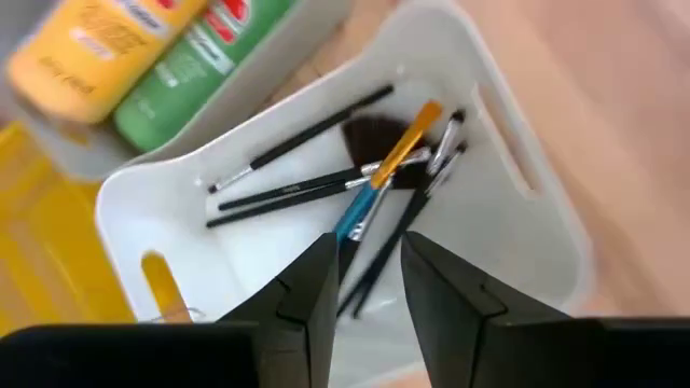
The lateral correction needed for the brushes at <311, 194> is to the left.
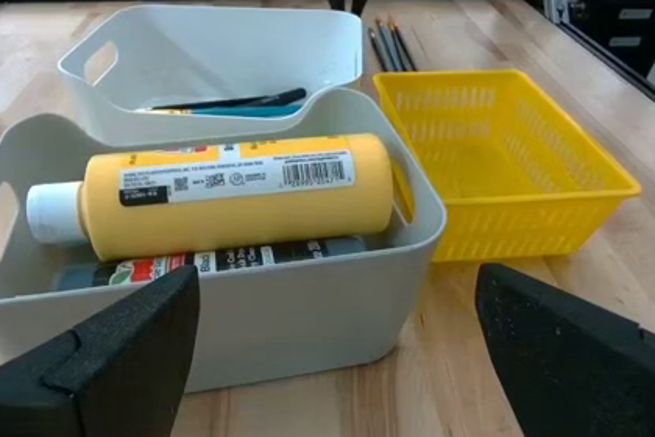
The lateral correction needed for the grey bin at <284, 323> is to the left.
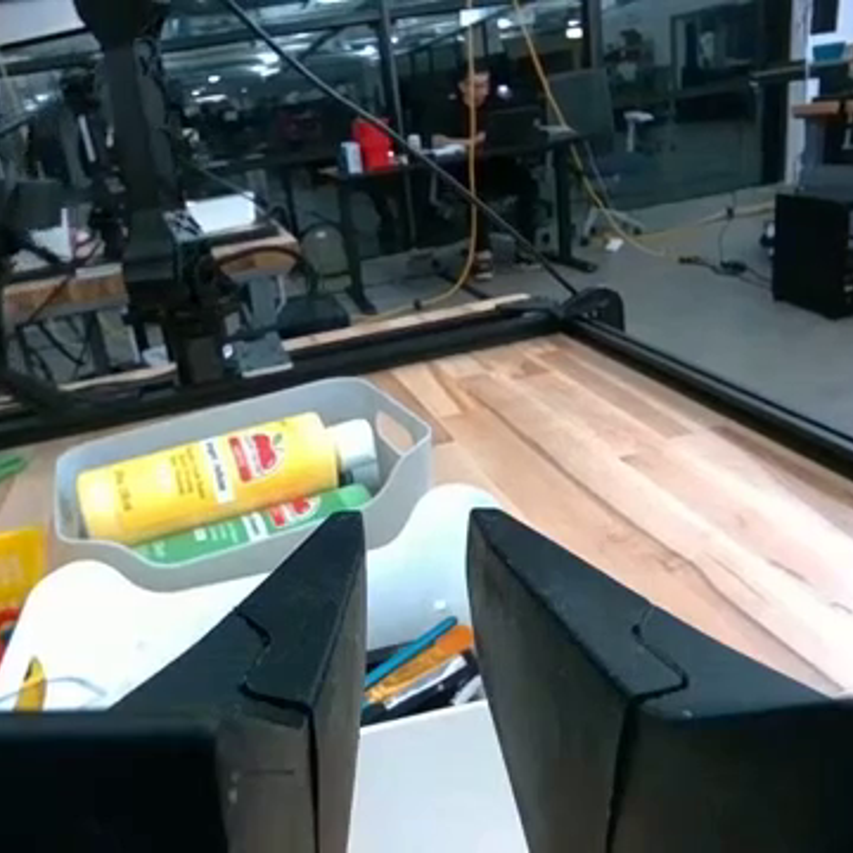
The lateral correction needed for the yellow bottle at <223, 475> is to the left.
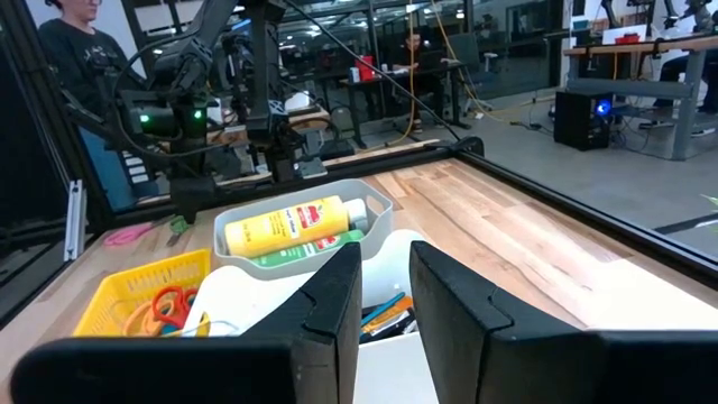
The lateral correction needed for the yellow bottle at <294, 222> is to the left.
